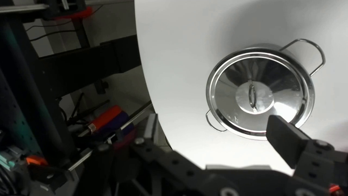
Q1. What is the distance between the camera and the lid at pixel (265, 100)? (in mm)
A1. 193 millimetres

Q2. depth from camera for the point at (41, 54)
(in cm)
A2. 135.4 centimetres

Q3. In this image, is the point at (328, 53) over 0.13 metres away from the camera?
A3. Yep

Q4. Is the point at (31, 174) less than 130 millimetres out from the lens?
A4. Nope

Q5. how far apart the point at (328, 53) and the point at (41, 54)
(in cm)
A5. 157.7 centimetres

